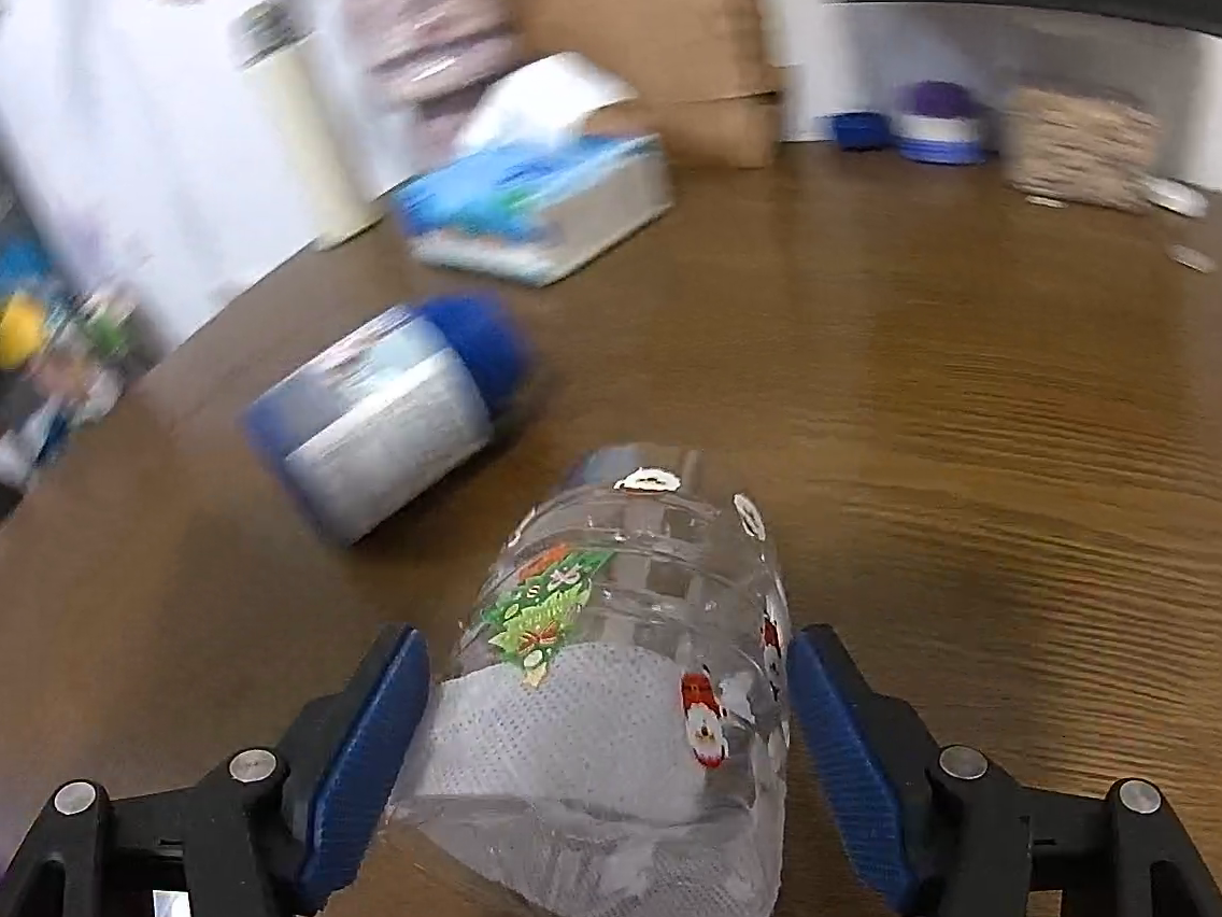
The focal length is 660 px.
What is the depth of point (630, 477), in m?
0.13
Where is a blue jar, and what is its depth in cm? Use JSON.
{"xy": [393, 417], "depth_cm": 20.9}
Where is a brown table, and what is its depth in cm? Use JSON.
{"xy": [1049, 481], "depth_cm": 17.6}
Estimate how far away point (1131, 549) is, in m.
0.15
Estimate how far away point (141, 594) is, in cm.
24.3
